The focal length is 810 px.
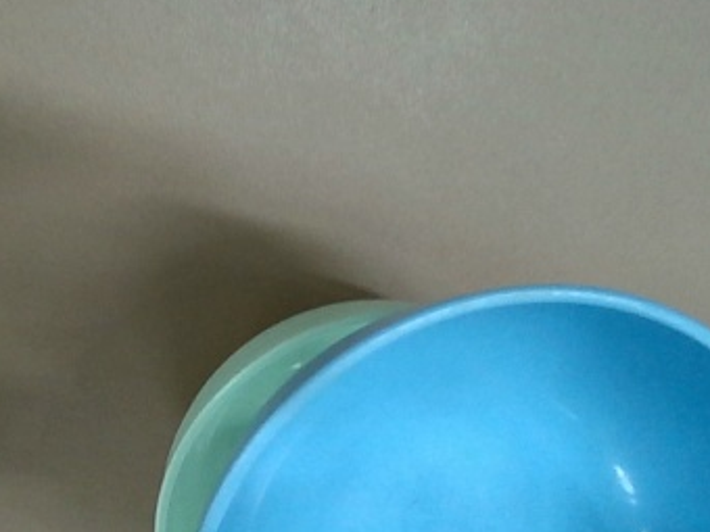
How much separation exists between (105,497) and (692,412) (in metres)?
0.186

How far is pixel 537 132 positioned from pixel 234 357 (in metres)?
0.123

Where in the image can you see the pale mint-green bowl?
[264, 393]

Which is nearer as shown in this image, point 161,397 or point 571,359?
point 571,359

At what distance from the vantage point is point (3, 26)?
0.217 metres

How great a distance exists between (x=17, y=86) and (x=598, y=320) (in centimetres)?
16.5

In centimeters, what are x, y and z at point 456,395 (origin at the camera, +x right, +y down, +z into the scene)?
(2.3, 3.1, 19.5)

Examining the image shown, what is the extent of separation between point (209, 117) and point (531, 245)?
119 mm

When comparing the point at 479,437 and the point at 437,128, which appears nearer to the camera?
the point at 479,437

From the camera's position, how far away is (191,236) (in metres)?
0.251

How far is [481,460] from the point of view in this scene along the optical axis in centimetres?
20.1

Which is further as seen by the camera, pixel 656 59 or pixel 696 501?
pixel 656 59

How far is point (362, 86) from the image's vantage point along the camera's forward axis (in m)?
0.255

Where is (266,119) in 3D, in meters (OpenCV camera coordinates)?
(-0.028, -0.044, 0.249)

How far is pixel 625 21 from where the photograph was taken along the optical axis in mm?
277

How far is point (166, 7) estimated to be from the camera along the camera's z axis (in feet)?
0.755

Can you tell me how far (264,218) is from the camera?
25.7cm

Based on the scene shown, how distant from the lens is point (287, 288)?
26.6 cm
